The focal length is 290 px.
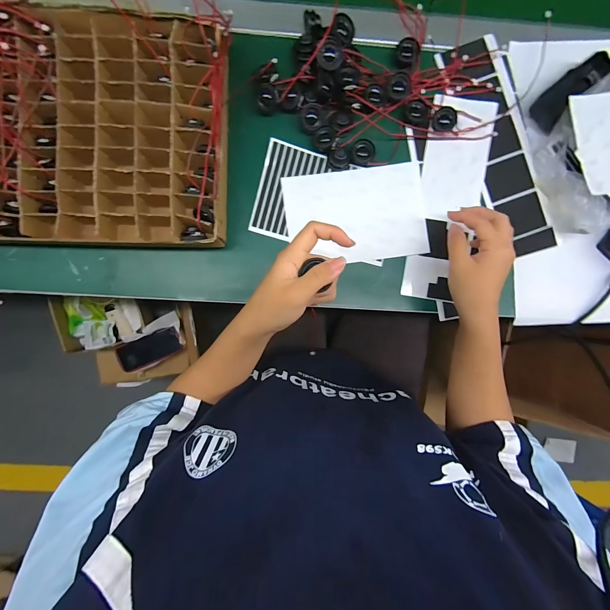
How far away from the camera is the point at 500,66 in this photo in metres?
0.38

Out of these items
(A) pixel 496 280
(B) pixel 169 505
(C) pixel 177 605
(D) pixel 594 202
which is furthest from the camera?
(D) pixel 594 202

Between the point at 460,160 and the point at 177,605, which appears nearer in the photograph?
the point at 177,605

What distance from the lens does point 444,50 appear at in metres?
0.38

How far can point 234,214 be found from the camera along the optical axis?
375 mm

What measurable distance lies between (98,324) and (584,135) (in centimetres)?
105.3

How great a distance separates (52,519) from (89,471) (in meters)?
0.04

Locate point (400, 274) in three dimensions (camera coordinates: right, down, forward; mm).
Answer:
(129, -41, 387)

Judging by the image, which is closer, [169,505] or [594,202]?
[169,505]

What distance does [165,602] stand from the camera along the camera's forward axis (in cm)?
15.1

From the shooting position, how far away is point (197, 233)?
0.34 metres

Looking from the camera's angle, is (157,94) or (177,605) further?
(157,94)

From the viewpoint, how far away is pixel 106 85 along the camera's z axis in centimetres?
33.6

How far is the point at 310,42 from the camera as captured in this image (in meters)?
0.34

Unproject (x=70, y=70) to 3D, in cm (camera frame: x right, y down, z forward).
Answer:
(-27.3, -27.3, 33.5)

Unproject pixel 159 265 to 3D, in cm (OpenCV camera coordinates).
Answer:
(-19.2, -5.2, 37.8)

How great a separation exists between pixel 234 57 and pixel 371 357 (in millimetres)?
496

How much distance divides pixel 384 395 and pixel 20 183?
0.49 m

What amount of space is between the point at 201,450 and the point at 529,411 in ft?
2.79

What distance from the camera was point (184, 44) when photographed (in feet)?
1.05

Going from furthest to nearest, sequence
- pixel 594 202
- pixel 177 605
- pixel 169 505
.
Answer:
pixel 594 202 → pixel 169 505 → pixel 177 605

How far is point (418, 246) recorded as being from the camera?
38.1 cm

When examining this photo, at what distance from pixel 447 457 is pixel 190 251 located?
0.36 meters
